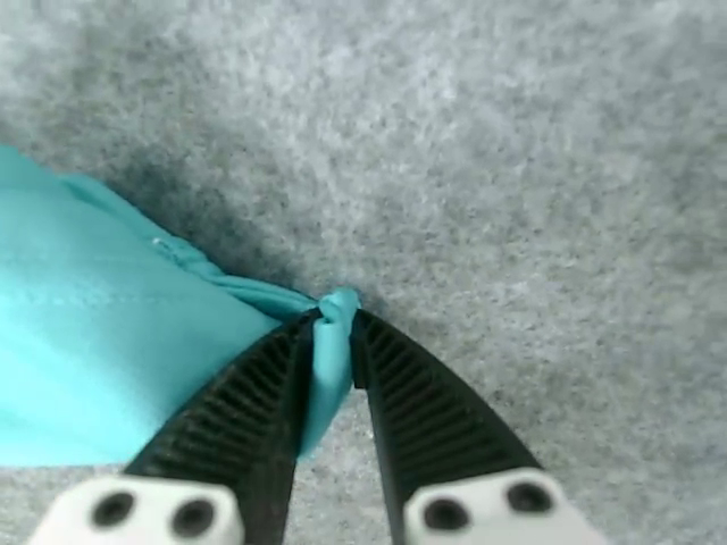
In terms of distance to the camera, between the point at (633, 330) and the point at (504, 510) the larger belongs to the point at (633, 330).
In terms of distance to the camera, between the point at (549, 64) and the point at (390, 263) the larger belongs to the point at (390, 263).
